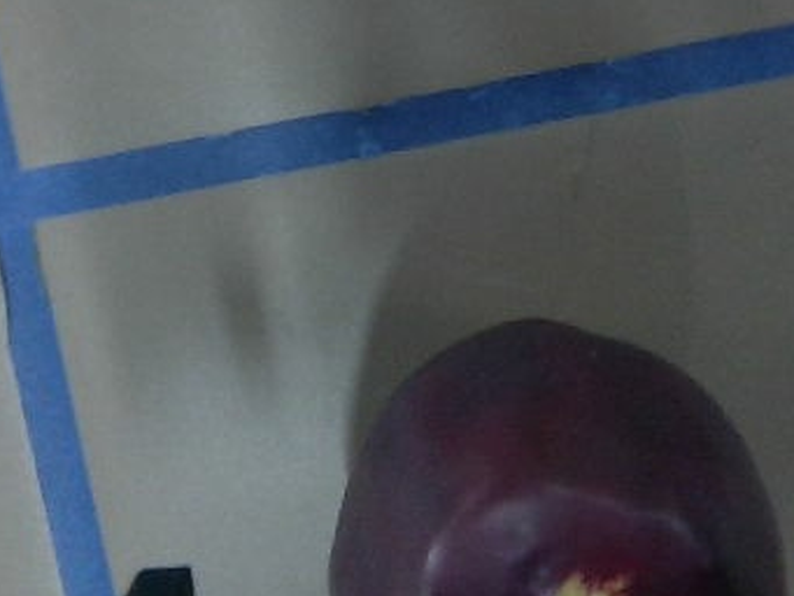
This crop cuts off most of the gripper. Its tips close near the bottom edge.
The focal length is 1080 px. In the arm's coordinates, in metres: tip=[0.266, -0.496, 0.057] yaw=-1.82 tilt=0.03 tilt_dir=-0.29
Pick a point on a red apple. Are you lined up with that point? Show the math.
Red apple: pixel (555, 557)
Spot straight below the gripper: (518, 586)
Offset right in the image: about 0.005 m
Offset up in the image: about 0.010 m
Image right, in the arm's axes = (cos(yaw), sin(yaw)) = (cos(-1.82), sin(-1.82)) = (-0.247, -0.969)
Image up, in the arm's axes = (-sin(yaw), cos(yaw)) = (0.969, -0.247)
Move = offset right * image right + offset up * image up = 0.005 * (-0.247, -0.969) + 0.010 * (0.969, -0.247) = (0.008, -0.007) m
New position = tip + move = (0.266, -0.496) + (0.008, -0.007) = (0.274, -0.503) m
Distance to move = sqrt(0.008^2 + (-0.007)^2) = 0.011 m
Lined up (within 0.02 m)? 0.011 < 0.02, so yes
